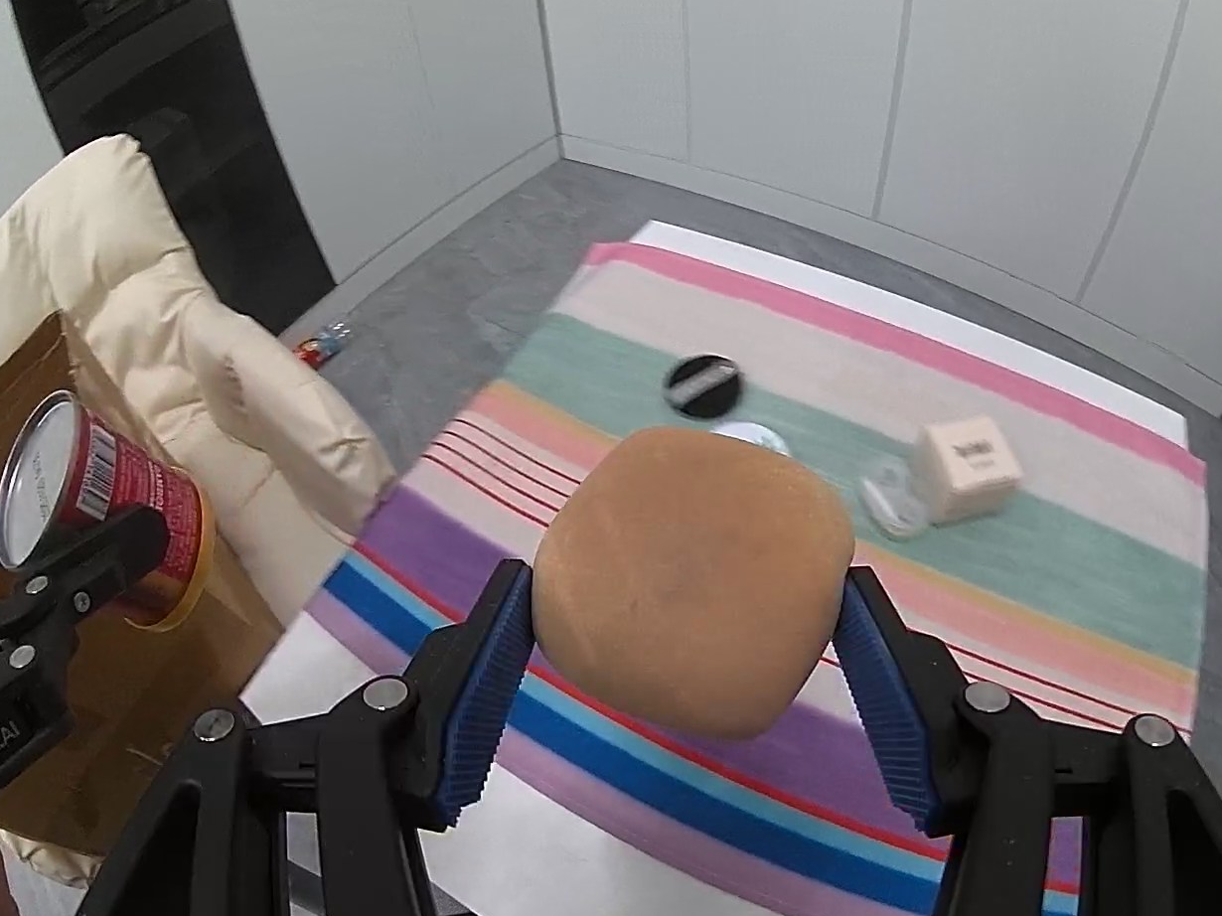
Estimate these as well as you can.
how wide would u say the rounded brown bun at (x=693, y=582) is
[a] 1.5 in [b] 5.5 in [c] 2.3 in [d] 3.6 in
[c]

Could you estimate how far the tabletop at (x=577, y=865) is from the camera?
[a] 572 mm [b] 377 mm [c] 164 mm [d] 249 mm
[d]

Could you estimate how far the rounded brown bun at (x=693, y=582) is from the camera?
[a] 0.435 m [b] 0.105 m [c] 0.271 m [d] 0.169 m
[b]

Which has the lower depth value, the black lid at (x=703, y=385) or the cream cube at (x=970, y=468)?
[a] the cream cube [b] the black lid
[a]

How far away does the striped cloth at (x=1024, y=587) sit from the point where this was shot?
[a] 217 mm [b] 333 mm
[b]

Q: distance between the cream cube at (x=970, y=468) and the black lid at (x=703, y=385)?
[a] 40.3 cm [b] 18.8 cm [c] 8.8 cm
[b]

